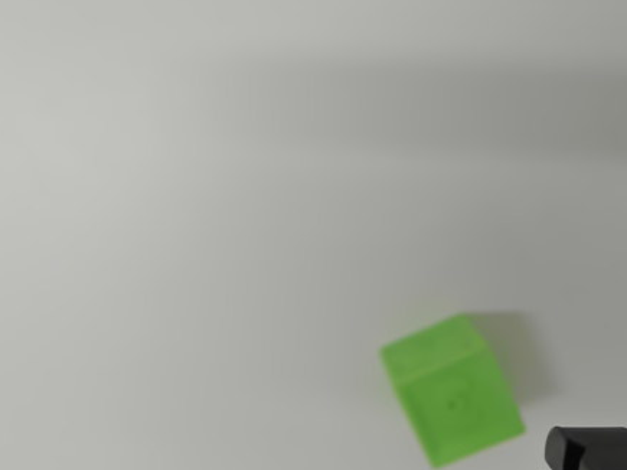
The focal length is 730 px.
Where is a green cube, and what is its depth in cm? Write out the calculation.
Location: (451, 388)
Edge pixels: (426, 329), (478, 450)
Size in the image = sqrt((478 - 426)**2 + (450 - 329)**2) = 132 px
True size ~ 7.1 cm
Distance = focal length * true size / size in the image = 730 * 7.1 / 132 = 39.3 cm
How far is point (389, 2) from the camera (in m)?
0.391
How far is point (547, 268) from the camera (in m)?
0.420
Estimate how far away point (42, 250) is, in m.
0.422
